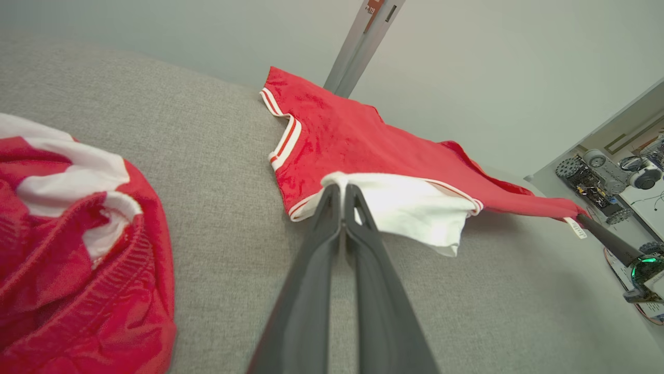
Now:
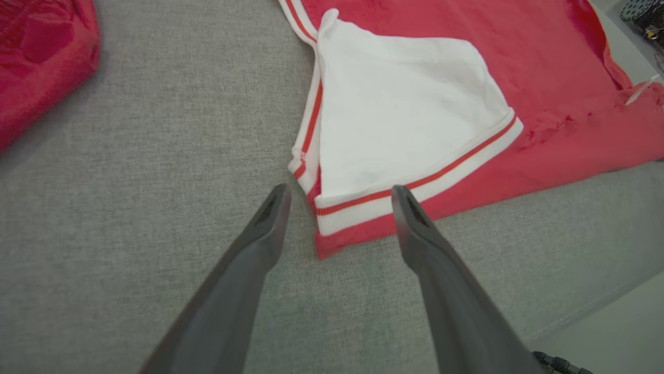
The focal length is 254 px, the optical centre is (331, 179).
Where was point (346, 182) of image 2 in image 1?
out of view
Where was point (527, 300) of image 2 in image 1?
out of view
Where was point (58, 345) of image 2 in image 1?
out of view
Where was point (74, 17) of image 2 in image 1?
[155, 296]
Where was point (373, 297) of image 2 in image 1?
out of view
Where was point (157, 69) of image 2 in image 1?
[223, 352]
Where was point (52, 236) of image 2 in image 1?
out of view
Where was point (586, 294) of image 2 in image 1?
out of view
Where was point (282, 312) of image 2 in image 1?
out of view
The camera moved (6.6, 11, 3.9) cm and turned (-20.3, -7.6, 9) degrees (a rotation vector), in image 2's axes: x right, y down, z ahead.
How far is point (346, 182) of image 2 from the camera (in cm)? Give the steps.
Same point in image 1: out of view, so can't triangulate
Estimated depth ~ 13.4 cm
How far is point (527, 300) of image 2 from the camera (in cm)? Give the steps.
Same point in image 1: out of view, so can't triangulate
Estimated depth ~ 16.2 cm
